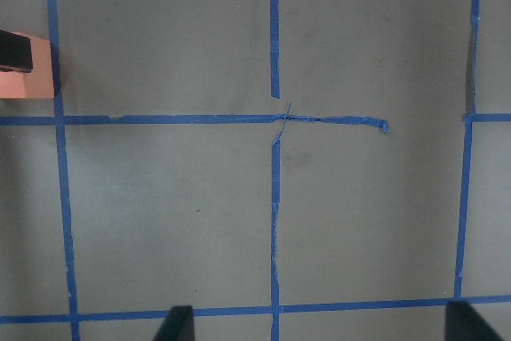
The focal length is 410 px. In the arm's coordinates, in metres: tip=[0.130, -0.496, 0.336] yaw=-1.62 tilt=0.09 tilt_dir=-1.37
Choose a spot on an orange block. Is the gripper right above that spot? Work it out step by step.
Orange block: at (34, 85)
Where the gripper would land: (272, 190)
Gap right in the picture ~ -0.242 m
Gap up in the picture ~ 0.123 m
Picture right, in the arm's axes = (cos(yaw), sin(yaw)) = (cos(-1.62), sin(-1.62)) = (-0.049, -0.999)
Picture up, in the arm's axes = (-sin(yaw), cos(yaw)) = (0.999, -0.049)
Move = gap right * picture right + gap up * picture up = -0.242 * (-0.049, -0.999) + 0.123 * (0.999, -0.049) = (0.135, 0.236) m
Goal = tip + move = (0.130, -0.496) + (0.135, 0.236) = (0.265, -0.260) m
Distance to move = sqrt(0.135**2 + 0.236**2) = 0.272 m
Lined up (within 0.02 m)? 0.272 >= 0.02, so no
